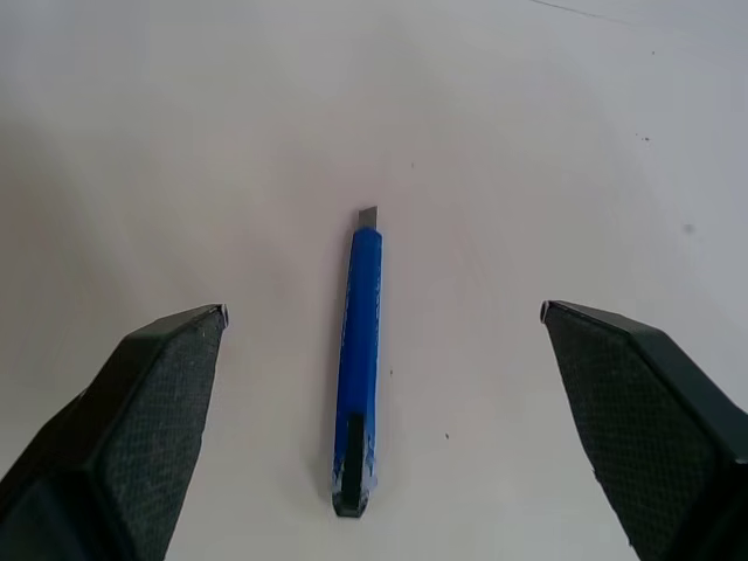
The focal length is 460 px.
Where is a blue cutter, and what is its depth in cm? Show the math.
Location: (357, 364)
Edges: (352, 517), (362, 211)
Span in pixels = √((362 − 352)² + (517 − 211)²) = 306 px
Actual span ≈ 12.9 cm
Distance = focal length × actual span / span in pixels = 460 × 12.9 / 306 = 19.4 cm
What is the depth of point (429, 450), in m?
0.176
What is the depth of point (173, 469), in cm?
7.4
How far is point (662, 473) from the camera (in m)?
0.065
